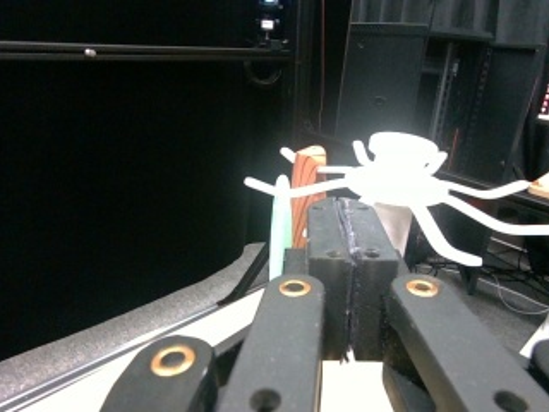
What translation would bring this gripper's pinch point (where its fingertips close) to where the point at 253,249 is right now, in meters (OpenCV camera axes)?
(-0.126, 0.223, 1.861)

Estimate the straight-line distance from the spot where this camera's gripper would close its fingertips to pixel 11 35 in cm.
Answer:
120.1

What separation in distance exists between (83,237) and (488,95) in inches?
68.27

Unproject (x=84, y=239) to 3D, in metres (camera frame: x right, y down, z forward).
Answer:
(-0.631, 0.112, 1.300)

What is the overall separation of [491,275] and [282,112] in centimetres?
138.5

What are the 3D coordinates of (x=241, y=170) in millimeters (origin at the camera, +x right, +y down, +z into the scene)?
(-140, -151, 1625)

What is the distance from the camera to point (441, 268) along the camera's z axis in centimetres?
195.5

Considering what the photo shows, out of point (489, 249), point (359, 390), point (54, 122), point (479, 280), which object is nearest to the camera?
point (359, 390)

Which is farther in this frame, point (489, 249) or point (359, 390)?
point (489, 249)

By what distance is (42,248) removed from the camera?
1.226 m

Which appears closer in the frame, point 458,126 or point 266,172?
point 266,172

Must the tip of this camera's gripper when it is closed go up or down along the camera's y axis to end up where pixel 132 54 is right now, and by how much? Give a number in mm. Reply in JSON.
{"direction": "up", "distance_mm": 441}

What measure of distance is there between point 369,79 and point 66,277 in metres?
1.349

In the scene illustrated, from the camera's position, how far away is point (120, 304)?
4.874 feet

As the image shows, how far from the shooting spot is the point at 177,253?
1566mm

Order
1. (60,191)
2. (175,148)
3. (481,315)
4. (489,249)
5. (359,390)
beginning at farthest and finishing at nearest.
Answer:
(489,249) → (481,315) → (175,148) → (60,191) → (359,390)

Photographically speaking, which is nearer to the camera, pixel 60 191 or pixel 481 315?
pixel 60 191

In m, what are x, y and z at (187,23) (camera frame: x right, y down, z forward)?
(-0.286, -0.609, 1.264)

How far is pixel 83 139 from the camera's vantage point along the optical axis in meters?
1.182

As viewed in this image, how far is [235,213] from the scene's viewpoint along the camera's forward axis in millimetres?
1699

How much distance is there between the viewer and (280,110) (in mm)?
1596

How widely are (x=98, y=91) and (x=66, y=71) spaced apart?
0.097m

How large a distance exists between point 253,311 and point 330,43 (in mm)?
1132

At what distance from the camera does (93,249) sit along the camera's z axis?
52.50 inches

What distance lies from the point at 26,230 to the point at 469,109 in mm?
1894

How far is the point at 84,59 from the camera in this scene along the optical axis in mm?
1039

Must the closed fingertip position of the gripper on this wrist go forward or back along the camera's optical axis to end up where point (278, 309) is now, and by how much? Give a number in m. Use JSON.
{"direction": "back", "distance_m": 0.047}
